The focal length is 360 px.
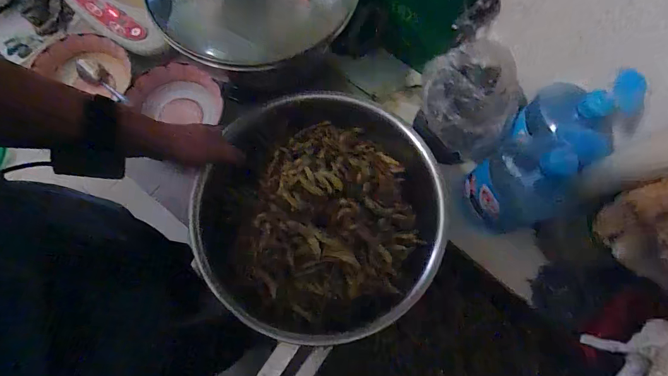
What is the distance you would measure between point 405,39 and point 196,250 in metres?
0.51

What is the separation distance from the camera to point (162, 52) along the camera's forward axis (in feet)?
2.02

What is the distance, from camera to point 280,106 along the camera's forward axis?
556 mm

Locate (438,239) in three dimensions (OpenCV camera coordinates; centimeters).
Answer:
(14.0, 6.9, 48.3)

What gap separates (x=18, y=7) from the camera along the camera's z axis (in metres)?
0.63

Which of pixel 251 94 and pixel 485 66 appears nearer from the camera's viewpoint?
pixel 485 66

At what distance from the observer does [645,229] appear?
0.44 m

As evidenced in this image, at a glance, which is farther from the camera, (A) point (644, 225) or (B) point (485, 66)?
(B) point (485, 66)

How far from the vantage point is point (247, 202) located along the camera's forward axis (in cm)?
50.7

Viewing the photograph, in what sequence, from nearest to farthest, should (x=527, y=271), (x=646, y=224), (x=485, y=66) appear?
(x=646, y=224) < (x=485, y=66) < (x=527, y=271)

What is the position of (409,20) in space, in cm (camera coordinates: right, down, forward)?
(12.8, -28.4, 61.1)

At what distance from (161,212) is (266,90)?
26.5 centimetres

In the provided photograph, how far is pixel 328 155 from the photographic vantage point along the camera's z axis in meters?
0.54

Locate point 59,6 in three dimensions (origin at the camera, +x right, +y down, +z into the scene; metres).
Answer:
(-0.497, -0.329, 0.653)

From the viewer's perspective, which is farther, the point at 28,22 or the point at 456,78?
the point at 28,22

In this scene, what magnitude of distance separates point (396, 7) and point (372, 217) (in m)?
0.35

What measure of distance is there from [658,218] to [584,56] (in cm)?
21.4

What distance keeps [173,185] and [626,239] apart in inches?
25.53

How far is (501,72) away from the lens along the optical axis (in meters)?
0.51

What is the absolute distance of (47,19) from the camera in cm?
64.3

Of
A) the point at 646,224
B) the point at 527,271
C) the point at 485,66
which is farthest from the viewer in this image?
the point at 527,271

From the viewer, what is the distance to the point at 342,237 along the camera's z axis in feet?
1.51

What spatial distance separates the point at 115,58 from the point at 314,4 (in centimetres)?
36.2
